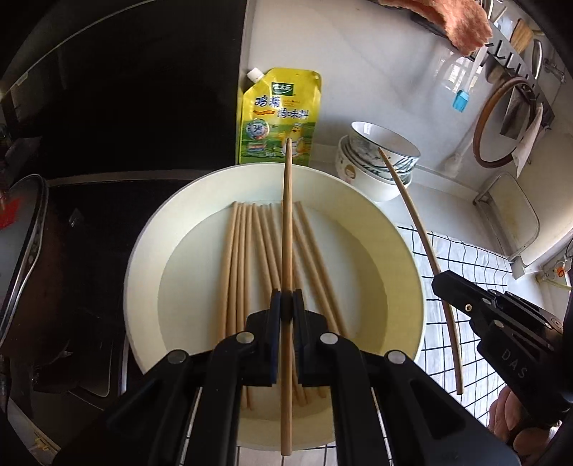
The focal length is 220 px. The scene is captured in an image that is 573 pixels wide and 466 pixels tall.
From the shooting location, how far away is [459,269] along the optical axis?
32.4cm

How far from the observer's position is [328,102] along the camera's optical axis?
31.3 cm

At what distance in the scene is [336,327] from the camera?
213 millimetres

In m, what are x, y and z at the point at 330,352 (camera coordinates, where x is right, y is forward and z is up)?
(0.016, 0.070, -0.040)

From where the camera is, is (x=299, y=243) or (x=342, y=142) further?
(x=342, y=142)

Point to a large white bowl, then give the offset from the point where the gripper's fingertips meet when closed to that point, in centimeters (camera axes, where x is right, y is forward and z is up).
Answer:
[150,251], offset (-13.4, 5.8, 2.4)

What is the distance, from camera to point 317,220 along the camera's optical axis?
0.947 feet

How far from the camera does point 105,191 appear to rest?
0.285 metres

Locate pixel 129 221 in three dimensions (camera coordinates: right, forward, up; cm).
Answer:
(-23.2, 26.5, 2.8)

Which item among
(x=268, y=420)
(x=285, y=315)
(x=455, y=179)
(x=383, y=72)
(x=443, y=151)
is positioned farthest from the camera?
(x=455, y=179)

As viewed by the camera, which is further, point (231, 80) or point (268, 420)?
point (231, 80)

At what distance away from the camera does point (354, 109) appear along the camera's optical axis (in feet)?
1.057

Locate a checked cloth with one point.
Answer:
[473,280]

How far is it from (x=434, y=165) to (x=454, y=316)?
343 millimetres

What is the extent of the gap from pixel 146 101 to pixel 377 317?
41.2cm

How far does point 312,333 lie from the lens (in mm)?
82

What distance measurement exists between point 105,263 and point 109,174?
0.649 ft

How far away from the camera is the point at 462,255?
32.6 centimetres

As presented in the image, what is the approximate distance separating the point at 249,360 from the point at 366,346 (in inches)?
7.35

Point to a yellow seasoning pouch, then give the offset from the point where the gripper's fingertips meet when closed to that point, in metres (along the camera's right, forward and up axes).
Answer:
(279, 115), offset (-0.010, 0.185, 0.238)
